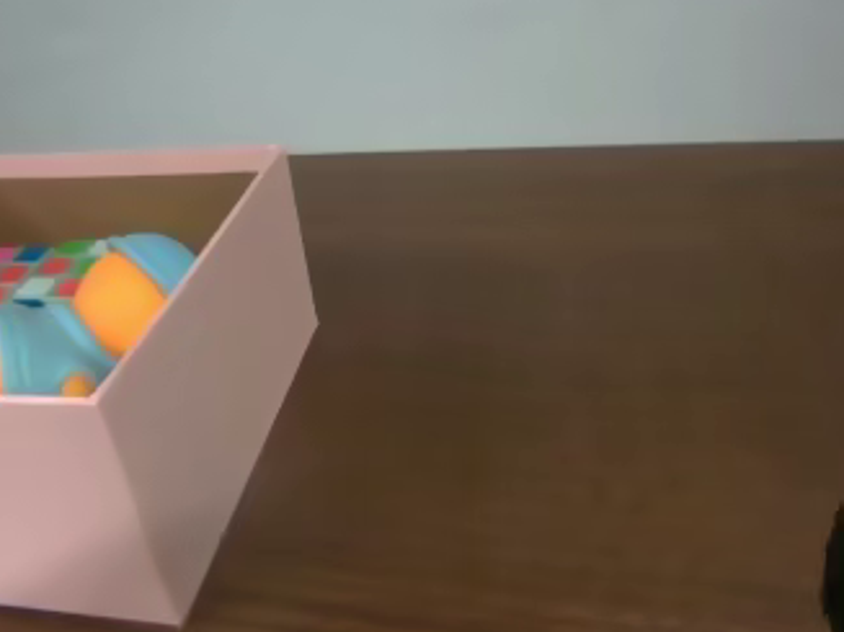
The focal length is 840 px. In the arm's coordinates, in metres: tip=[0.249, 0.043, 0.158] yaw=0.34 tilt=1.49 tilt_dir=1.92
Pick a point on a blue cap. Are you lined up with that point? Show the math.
Blue cap: at (158, 254)
Spot straight below the gripper: below the image
Gap right in the image ≈ -0.093 m
Gap up in the image ≈ 0.210 m
Image right, in the arm's axes = (cos(yaw), sin(yaw)) = (cos(0.34), sin(0.34)) = (0.943, 0.333)
Image up, in the arm's axes = (-sin(yaw), cos(yaw)) = (-0.333, 0.943)
Move = gap right * image right + gap up * image up = -0.093 * (0.943, 0.333) + 0.210 * (-0.333, 0.943) = (-0.158, 0.167) m
New position = tip + move = (0.249, 0.043) + (-0.158, 0.167) = (0.091, 0.210) m
Length of the move = sqrt((-0.158)^2 + 0.167^2) = 0.230 m
Lined up (within 0.02 m)? 0.230 >= 0.02, so no
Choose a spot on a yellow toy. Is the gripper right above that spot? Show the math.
Yellow toy: at (9, 346)
Spot straight below the gripper: below the image
Gap right in the image ≈ -0.135 m
Gap up in the image ≈ 0.163 m
Image right, in the arm's axes = (cos(yaw), sin(yaw)) = (cos(0.34), sin(0.34)) = (0.943, 0.333)
Image up, in the arm's axes = (-sin(yaw), cos(yaw)) = (-0.333, 0.943)
Move = gap right * image right + gap up * image up = -0.135 * (0.943, 0.333) + 0.163 * (-0.333, 0.943) = (-0.182, 0.109) m
New position = tip + move = (0.249, 0.043) + (-0.182, 0.109) = (0.067, 0.152) m
Length of the move = sqrt((-0.182)^2 + 0.109^2) = 0.212 m
Lined up (within 0.02 m)? 0.212 >= 0.02, so no
